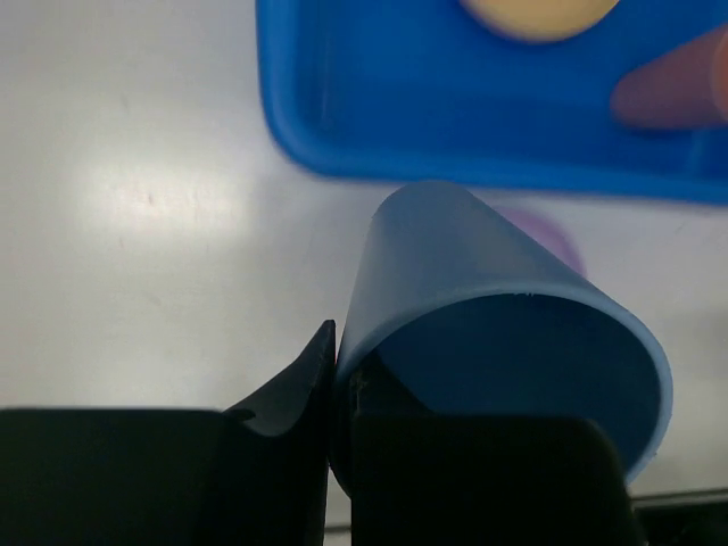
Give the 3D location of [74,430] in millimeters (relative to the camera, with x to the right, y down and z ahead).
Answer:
(-22, 11, 33)

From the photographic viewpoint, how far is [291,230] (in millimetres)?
426

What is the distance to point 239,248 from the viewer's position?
1.372ft

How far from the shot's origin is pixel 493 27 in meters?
0.435

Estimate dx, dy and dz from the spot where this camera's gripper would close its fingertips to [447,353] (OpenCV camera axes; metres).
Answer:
(0.041, 0.015, 0.037)

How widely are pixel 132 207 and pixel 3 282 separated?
0.407 feet

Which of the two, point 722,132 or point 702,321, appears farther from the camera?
point 702,321

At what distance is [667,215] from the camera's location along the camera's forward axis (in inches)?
20.36

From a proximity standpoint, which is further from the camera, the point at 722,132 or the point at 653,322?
the point at 653,322

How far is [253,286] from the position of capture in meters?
0.426

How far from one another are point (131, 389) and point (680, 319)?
0.622 m

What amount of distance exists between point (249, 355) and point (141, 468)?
0.419 metres

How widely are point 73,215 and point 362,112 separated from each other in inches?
10.75

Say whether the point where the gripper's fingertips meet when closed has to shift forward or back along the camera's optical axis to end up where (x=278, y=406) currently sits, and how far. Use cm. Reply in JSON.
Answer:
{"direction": "back", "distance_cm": 7.1}

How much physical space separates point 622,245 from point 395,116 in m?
0.303

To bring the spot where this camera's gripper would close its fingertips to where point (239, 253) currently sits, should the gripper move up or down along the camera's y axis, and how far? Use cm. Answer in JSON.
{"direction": "up", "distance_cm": 3.9}

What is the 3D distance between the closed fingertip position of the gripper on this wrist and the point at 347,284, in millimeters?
296

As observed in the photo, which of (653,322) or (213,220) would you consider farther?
(653,322)

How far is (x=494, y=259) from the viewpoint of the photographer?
0.115 m

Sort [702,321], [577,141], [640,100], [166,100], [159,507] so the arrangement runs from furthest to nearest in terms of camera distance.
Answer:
[702,321], [577,141], [640,100], [166,100], [159,507]

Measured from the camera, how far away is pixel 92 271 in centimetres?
39.3

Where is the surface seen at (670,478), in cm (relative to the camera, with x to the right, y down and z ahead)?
(40.0, 26.2, 57.6)

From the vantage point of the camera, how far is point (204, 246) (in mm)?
411

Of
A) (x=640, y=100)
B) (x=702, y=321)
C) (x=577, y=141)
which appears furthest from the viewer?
(x=702, y=321)

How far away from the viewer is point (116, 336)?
1.330 feet

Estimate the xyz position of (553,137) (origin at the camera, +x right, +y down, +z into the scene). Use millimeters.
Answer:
(199, -147, 466)

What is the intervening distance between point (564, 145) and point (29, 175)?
50.7 centimetres
